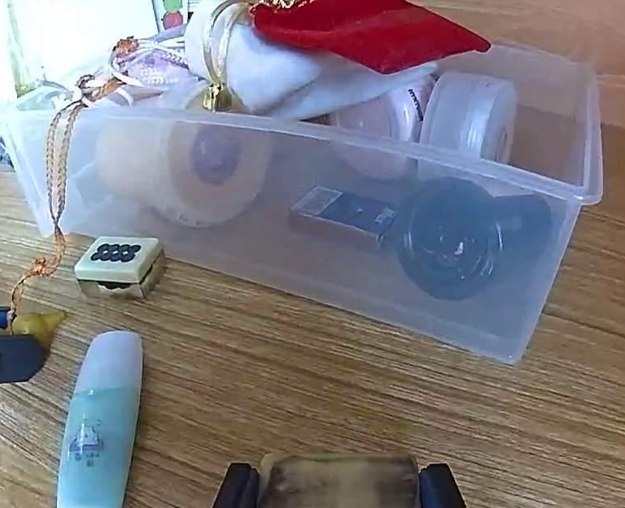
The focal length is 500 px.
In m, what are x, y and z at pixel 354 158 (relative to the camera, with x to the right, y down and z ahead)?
(0.012, -0.028, 0.143)

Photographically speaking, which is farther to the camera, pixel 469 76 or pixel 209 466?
pixel 469 76

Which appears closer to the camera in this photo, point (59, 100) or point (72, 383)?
point (72, 383)

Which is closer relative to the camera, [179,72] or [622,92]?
[179,72]

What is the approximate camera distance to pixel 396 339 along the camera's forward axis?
0.580 feet

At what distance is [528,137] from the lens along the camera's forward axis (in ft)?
0.85

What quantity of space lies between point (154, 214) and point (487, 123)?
0.14 m

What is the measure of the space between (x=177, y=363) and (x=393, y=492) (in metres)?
0.10

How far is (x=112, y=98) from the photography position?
199mm

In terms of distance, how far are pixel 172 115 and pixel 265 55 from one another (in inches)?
1.52

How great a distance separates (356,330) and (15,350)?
0.13 meters

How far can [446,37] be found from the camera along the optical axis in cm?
17.2

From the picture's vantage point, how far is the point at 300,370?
16.7 cm

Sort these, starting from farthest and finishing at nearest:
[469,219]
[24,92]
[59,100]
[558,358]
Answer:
[24,92] → [59,100] → [558,358] → [469,219]

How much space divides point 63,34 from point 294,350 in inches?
13.73

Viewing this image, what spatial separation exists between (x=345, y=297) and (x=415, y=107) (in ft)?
0.32

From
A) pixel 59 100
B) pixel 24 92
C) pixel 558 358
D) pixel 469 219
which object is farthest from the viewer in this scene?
pixel 24 92

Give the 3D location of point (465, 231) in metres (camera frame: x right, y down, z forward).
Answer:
(0.044, -0.007, 0.141)

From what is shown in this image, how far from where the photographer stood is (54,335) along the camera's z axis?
0.19 metres

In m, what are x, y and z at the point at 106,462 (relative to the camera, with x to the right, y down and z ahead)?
(-0.060, 0.057, 0.127)

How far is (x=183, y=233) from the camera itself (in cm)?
20.5

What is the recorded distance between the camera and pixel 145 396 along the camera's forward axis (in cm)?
16.2

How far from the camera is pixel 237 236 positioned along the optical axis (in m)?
0.19
